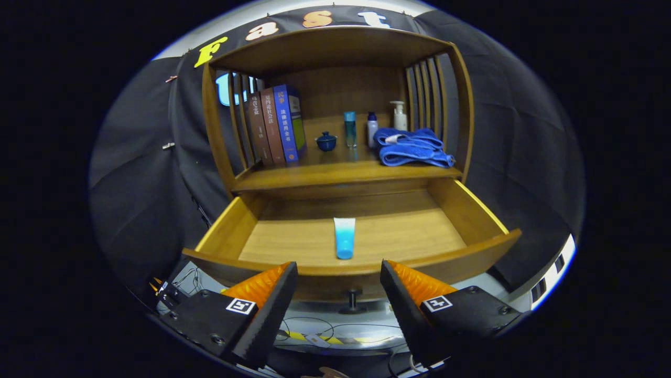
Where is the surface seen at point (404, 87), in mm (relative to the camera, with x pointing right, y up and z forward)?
(245, 470, 486)

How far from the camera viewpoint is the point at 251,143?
16.68 inches

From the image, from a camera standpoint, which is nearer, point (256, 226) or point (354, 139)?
point (256, 226)

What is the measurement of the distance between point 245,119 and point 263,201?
0.27 m

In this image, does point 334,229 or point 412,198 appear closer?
point 334,229

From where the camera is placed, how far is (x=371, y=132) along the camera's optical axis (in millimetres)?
505

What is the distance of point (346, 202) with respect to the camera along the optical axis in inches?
17.53

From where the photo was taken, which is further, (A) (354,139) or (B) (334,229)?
(A) (354,139)

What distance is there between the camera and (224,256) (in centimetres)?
24.5

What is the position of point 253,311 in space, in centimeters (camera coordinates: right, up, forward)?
(-4.4, -6.7, 5.9)

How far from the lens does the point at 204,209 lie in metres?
1.03

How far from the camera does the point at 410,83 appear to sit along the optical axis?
0.45 m

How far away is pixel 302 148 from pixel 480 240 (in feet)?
1.91

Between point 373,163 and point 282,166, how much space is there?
9.56 inches

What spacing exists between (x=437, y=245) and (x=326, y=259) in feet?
0.72

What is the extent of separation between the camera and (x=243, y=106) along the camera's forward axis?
356 millimetres

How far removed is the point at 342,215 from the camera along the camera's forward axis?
0.40 m
